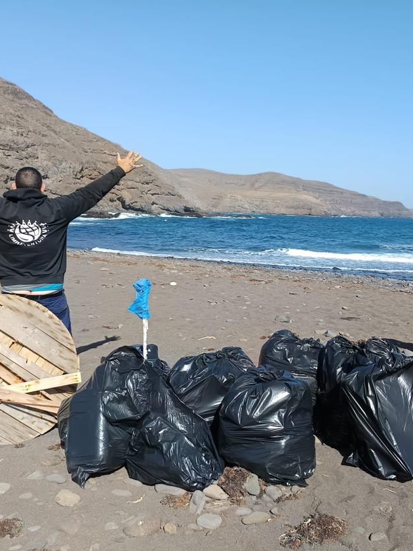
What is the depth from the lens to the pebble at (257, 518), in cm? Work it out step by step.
Opposite edges: (241, 519), (270, 516)
True size across the view ≈ 18.2 cm
Apparent size = √((270 − 241)² + (519 − 516)²) = 29 px
Focal length ≈ 490 px
Depth = focal length × true size ÷ apparent size = 490 × 18.2 ÷ 29 = 307.5 cm
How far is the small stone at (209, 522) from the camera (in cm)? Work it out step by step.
Opposite edges: (196, 521), (222, 521)
True size across the view ≈ 15.9 cm
Apparent size = 222 − 196 = 26 px
Depth = focal length × true size ÷ apparent size = 490 × 15.9 ÷ 26 = 299.7 cm
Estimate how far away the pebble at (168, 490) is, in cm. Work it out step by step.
Opposite edges: (154, 487), (186, 493)
True size across the view ≈ 22.0 cm
Apparent size = √((186 − 154)² + (493 − 487)²) = 33 px
Depth = focal length × true size ÷ apparent size = 490 × 22.0 ÷ 33 = 326.7 cm
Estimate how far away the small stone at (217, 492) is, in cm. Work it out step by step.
Opposite edges: (204, 488), (228, 500)
True size across the view ≈ 17.4 cm
Apparent size = √((228 − 204)² + (500 − 488)²) = 27 px
Depth = focal length × true size ÷ apparent size = 490 × 17.4 ÷ 27 = 315.8 cm
